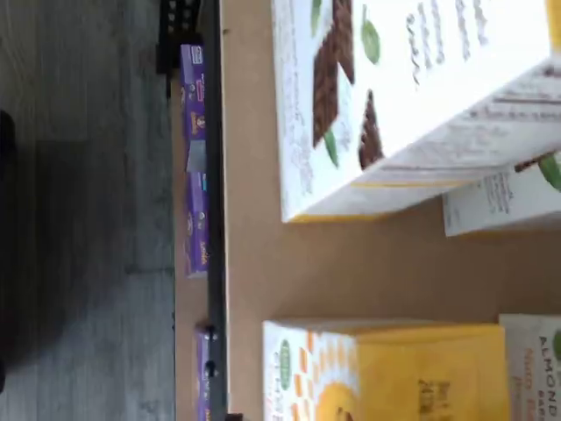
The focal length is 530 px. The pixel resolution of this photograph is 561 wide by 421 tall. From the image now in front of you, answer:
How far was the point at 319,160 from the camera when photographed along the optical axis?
8.23 inches

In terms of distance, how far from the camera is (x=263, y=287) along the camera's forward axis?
269mm

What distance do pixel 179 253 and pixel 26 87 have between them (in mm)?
414

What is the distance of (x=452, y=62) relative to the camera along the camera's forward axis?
11.8cm

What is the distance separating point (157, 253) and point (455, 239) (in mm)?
749

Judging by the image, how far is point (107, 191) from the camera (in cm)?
96.4

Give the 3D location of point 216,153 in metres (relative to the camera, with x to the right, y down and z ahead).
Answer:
(-0.041, -0.038, 0.301)

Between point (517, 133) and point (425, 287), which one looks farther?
point (425, 287)

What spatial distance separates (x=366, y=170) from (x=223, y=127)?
0.130m

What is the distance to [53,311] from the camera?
91.0 cm

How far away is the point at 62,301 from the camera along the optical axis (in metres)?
0.916

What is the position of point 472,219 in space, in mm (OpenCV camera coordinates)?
(96, 0, 276)

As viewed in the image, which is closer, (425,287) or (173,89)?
(425,287)

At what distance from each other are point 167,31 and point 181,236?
1.109ft

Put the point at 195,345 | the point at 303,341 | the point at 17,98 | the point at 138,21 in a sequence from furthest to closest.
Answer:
the point at 138,21, the point at 17,98, the point at 195,345, the point at 303,341

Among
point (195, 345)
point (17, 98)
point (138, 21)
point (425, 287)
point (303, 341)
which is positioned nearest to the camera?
point (303, 341)

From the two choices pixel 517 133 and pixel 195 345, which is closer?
pixel 517 133

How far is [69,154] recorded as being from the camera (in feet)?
3.144

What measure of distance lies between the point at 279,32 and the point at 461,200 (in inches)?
5.11

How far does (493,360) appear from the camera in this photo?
145 millimetres

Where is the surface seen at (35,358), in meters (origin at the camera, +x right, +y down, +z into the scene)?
(-0.423, 0.231, 0.892)

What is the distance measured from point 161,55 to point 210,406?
76.6cm

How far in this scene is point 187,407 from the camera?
0.874 metres
